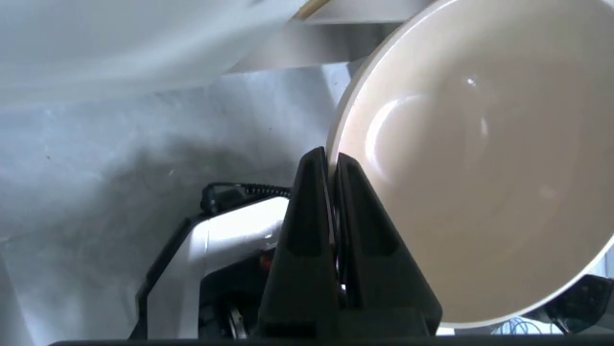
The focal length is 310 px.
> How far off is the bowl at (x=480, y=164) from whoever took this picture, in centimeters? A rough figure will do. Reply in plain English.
The estimated depth of the bowl at (x=480, y=164) from the camera is 19 centimeters.
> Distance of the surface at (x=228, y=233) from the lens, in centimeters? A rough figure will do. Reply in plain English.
In camera coordinates, the surface at (x=228, y=233) has a depth of 55 centimeters.
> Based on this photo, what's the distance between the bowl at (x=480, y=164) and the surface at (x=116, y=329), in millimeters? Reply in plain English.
The vector from the bowl at (x=480, y=164) to the surface at (x=116, y=329) has a length of 791 millimeters.
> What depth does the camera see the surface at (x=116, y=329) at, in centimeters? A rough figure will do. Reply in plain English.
Looking through the camera, the surface at (x=116, y=329) is about 68 centimeters away.
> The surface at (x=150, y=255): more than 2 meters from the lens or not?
Nope.
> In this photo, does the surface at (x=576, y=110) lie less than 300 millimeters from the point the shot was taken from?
Yep.
